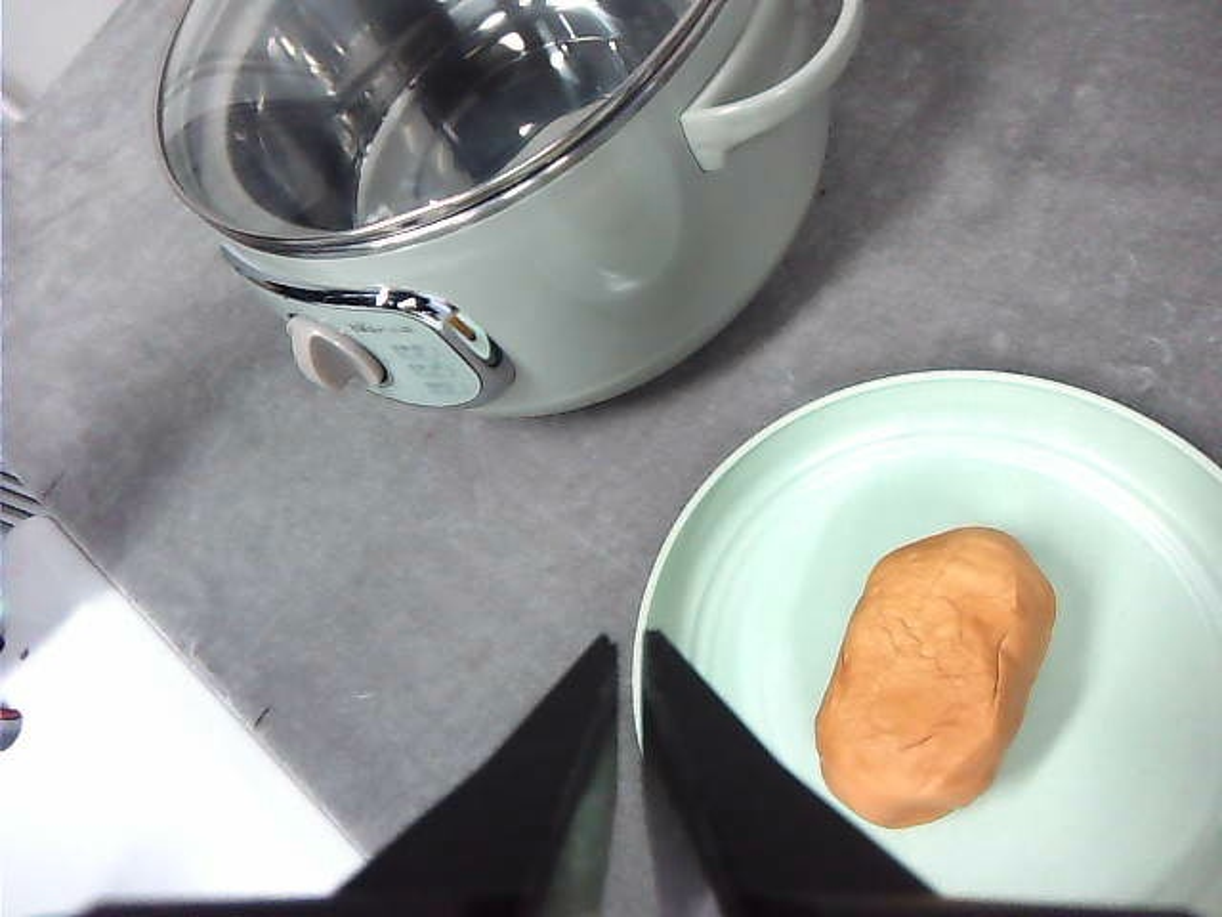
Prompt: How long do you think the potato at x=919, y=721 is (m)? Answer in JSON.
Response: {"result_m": 0.089}

